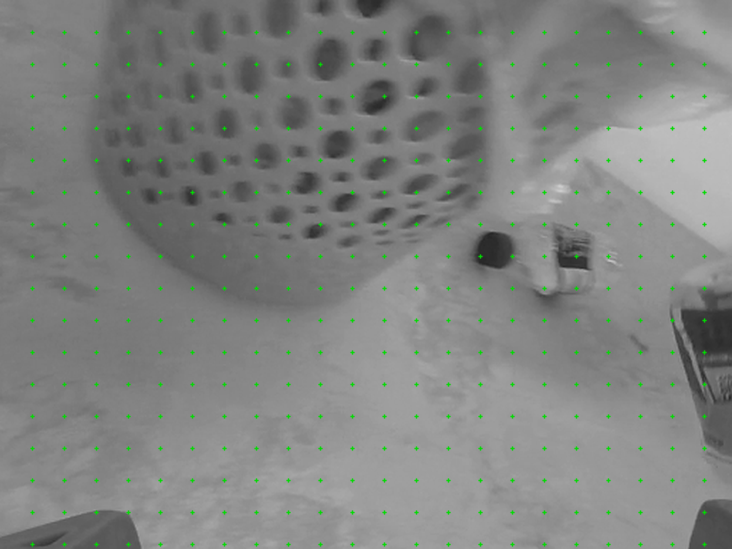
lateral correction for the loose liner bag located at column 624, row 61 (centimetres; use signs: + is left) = -5.9
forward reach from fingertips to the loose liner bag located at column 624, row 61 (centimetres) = 10.0
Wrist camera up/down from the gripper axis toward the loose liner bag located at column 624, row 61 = up
